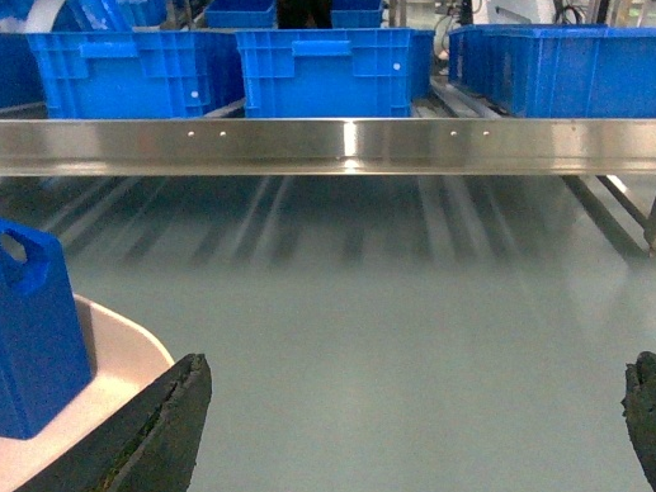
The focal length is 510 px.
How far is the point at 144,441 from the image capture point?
0.08 metres

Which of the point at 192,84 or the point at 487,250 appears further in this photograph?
the point at 487,250

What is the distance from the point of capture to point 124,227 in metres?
1.41

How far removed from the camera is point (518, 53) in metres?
0.94

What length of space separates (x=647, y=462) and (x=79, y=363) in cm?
23.8

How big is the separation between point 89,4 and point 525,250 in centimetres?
141.3

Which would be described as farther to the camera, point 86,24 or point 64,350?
point 86,24

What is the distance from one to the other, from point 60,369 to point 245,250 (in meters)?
1.02

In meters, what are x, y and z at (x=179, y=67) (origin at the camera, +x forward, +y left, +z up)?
(0.975, 0.276, 0.334)

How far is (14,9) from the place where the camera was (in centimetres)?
139.6

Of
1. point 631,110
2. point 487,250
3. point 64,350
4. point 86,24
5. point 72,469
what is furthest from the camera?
point 86,24

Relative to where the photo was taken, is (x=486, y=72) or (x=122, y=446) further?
(x=486, y=72)

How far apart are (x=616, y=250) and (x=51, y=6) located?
4.887 ft

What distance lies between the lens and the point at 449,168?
0.88 meters

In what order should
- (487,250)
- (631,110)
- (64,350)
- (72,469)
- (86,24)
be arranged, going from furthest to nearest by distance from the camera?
(86,24)
(487,250)
(631,110)
(64,350)
(72,469)

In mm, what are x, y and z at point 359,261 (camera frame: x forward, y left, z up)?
(1181, -76, -38)

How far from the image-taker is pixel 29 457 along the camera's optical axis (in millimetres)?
217

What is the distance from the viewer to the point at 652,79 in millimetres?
837

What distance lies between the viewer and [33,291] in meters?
0.22

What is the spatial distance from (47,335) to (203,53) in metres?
0.90

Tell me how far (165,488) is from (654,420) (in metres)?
0.08

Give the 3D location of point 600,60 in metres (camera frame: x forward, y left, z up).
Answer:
(0.834, -0.467, 0.319)

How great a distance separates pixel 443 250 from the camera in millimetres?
1201
